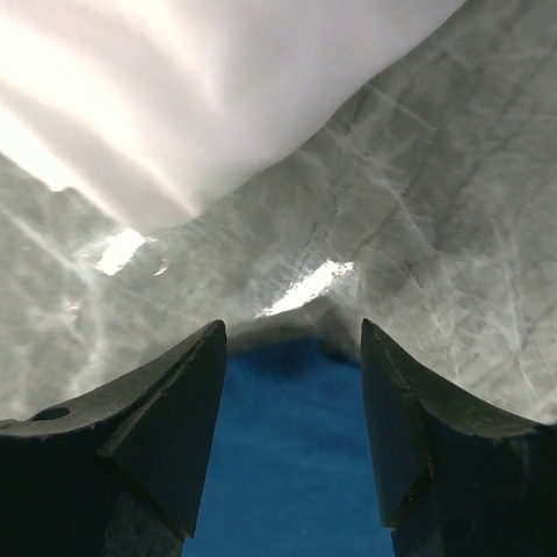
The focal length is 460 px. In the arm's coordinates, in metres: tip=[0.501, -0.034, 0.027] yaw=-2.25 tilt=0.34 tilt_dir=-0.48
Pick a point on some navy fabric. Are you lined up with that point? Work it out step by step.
Navy fabric: pixel (289, 492)
Spot straight below the gripper: (295, 310)
Gap right in the picture ~ -0.005 m
Gap up in the picture ~ -0.107 m
Picture right, in the arm's axes = (cos(yaw), sin(yaw)) = (cos(-2.25), sin(-2.25)) = (-0.628, -0.778)
Picture up, in the arm's axes = (-sin(yaw), cos(yaw)) = (0.778, -0.628)
Move = gap right * picture right + gap up * picture up = -0.005 * (-0.628, -0.778) + (-0.107) * (0.778, -0.628) = (-0.080, 0.071) m
Goal = tip + move = (0.501, -0.034) + (-0.080, 0.071) = (0.421, 0.037) m
Distance to move = sqrt((-0.080)**2 + 0.071**2) = 0.107 m
Lined up (within 0.02 m)? 0.107 >= 0.02, so no
